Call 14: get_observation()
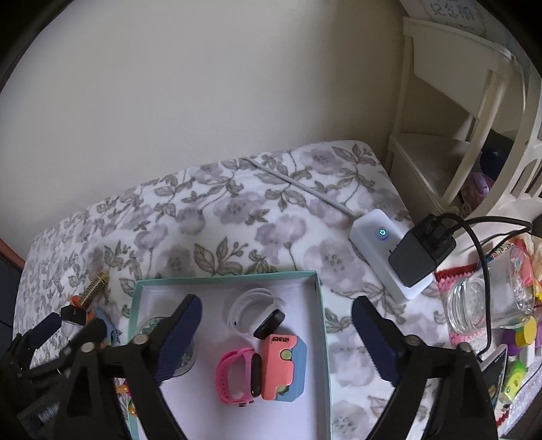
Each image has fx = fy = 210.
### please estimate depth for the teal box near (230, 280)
226 millimetres.

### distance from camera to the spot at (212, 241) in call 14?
284 millimetres.

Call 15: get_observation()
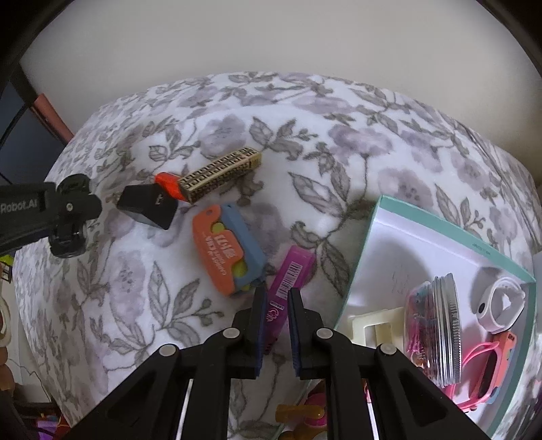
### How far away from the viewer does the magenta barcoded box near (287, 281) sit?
141 millimetres.

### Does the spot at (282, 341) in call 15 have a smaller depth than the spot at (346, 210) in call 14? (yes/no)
Yes.

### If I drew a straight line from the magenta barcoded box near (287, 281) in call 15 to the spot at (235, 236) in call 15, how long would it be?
49 millimetres.

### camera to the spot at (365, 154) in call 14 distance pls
340 millimetres.

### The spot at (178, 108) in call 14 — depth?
297 millimetres.

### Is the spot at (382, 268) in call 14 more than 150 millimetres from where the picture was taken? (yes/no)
Yes.

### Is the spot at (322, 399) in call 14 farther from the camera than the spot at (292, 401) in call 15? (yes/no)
Yes.

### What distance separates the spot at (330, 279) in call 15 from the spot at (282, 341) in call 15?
57 millimetres.

